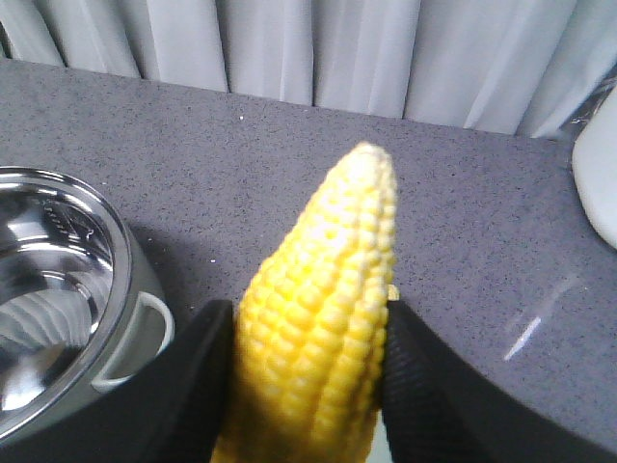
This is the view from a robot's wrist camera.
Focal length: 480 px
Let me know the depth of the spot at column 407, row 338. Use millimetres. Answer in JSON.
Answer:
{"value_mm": 96}
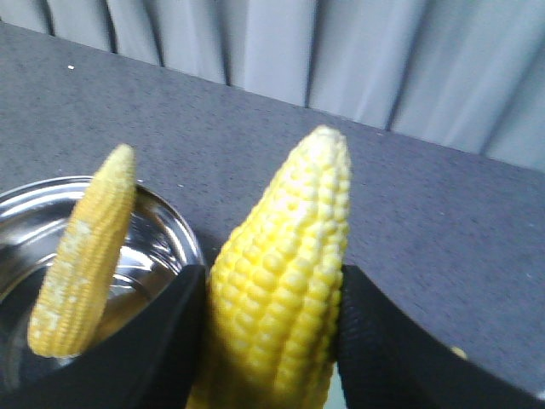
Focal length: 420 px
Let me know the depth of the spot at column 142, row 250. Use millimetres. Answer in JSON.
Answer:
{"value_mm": 416}
